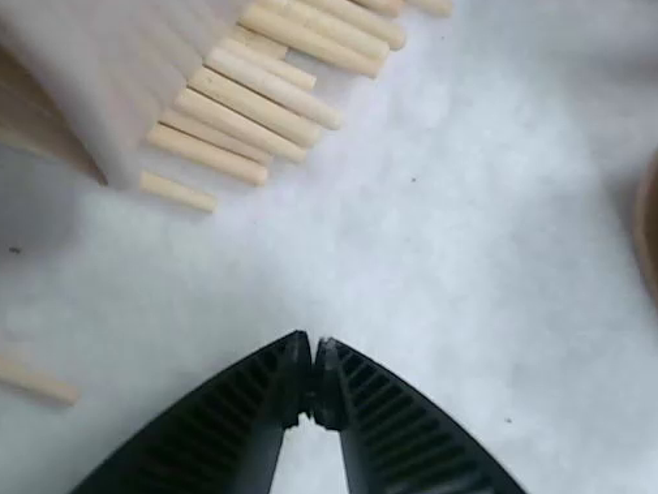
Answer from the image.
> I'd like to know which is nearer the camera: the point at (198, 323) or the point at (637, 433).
the point at (198, 323)
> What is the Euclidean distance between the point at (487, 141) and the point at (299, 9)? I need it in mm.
around 64 millimetres
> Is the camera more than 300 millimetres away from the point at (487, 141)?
no
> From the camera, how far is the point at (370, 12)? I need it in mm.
around 159 millimetres
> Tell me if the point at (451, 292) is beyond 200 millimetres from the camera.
no
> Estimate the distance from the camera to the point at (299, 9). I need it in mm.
around 153 millimetres
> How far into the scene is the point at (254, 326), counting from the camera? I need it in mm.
around 152 millimetres
